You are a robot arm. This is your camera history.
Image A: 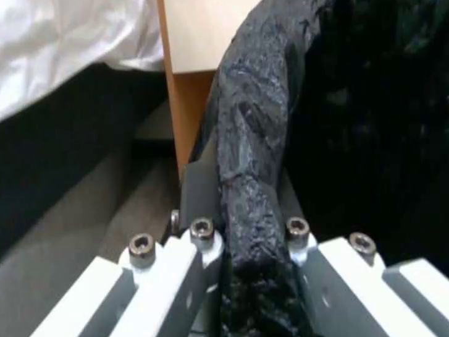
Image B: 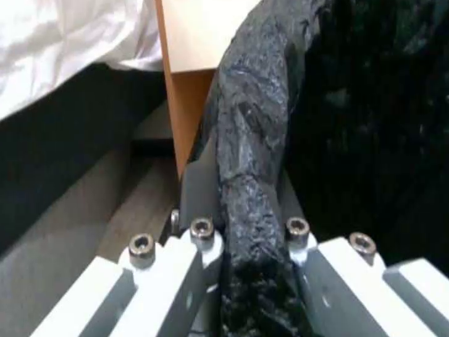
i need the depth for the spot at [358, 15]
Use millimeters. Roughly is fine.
In camera coordinates, the spot at [358, 15] has a depth of 156 mm.

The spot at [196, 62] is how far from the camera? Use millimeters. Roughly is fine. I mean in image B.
Seen from the camera, the spot at [196, 62] lies at a depth of 561 mm.

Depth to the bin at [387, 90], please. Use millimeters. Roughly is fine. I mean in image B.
From the look of it, the bin at [387, 90] is 186 mm from the camera.

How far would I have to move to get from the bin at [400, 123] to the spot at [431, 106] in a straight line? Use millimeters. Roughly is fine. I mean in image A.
Taking depth into account, the bin at [400, 123] and the spot at [431, 106] are 17 mm apart.

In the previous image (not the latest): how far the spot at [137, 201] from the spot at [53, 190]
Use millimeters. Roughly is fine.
The spot at [137, 201] and the spot at [53, 190] are 397 mm apart.

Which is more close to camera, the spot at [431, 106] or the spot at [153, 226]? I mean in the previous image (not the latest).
Of the spot at [431, 106] and the spot at [153, 226], the camera is closer to the spot at [431, 106].

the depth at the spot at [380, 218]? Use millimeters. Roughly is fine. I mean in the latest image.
Relative to the camera, the spot at [380, 218] sits at a depth of 223 mm.

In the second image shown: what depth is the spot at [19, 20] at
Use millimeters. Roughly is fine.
The range from the camera to the spot at [19, 20] is 294 mm.

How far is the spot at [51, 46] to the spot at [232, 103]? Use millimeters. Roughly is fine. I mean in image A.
From the spot at [51, 46] to the spot at [232, 103] it is 307 mm.

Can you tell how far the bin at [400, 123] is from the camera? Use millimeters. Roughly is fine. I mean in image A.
The bin at [400, 123] sits 196 mm from the camera.

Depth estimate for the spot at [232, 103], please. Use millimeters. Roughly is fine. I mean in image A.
The depth at the spot at [232, 103] is 112 mm.

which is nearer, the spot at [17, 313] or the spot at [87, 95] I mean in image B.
Weighing the spot at [17, 313] against the spot at [87, 95] for camera distance, the nearer is the spot at [17, 313].

